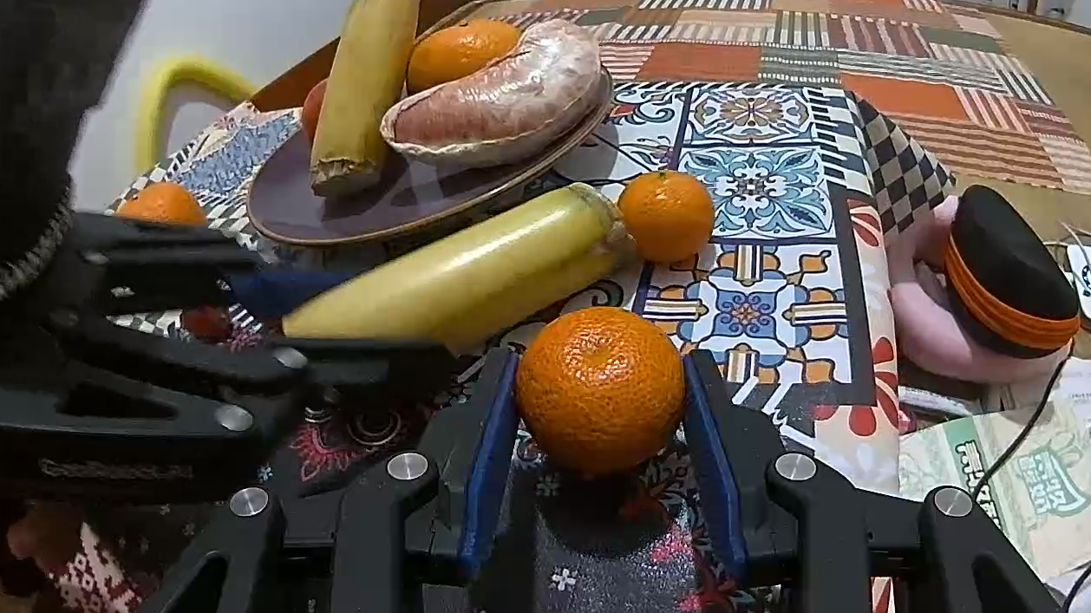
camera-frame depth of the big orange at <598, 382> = 10 cm
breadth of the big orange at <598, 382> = 4 cm
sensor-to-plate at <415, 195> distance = 23 cm
